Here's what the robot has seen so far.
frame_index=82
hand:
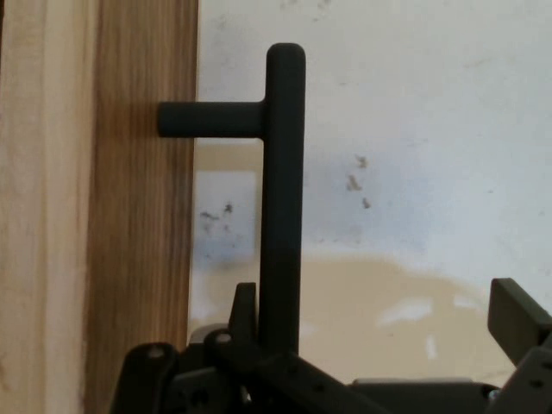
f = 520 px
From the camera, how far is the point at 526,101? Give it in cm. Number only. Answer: 24.8
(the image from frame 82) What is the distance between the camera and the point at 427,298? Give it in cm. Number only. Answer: 24.8
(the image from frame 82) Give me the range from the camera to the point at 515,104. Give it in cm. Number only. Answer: 24.9
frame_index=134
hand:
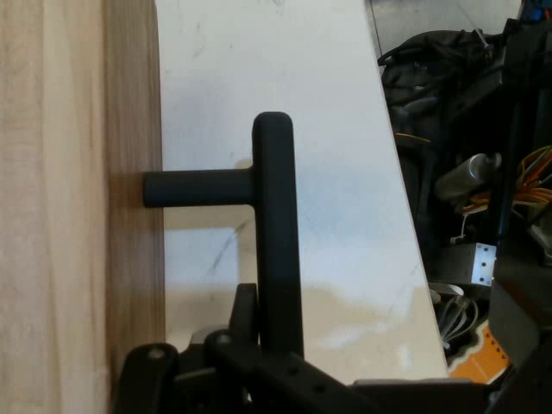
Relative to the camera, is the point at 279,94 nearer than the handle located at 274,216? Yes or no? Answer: no
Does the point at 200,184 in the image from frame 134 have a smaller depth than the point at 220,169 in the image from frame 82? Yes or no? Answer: yes
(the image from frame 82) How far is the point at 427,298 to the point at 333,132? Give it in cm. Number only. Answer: 9.2
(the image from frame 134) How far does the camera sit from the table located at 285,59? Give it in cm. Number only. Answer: 26.9
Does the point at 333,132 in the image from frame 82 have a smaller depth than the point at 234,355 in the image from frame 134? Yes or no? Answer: no
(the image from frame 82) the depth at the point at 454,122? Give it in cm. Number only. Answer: 25.2
